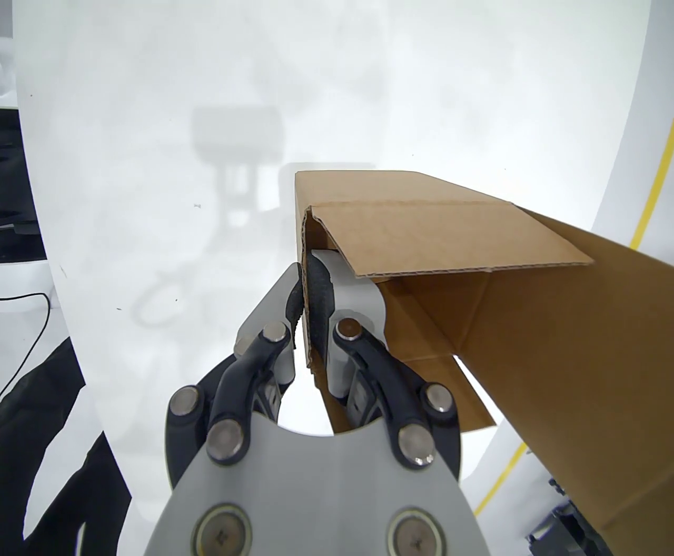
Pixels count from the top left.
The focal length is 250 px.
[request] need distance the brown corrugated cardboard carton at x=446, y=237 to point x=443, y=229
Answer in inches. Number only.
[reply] 0.2
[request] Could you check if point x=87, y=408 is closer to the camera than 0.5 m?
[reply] No.
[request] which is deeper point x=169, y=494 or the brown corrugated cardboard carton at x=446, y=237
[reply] point x=169, y=494
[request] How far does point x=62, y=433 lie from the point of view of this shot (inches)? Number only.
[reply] 43.5
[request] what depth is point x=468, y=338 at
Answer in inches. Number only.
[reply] 4.5
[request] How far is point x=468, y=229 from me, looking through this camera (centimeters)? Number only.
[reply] 7.3
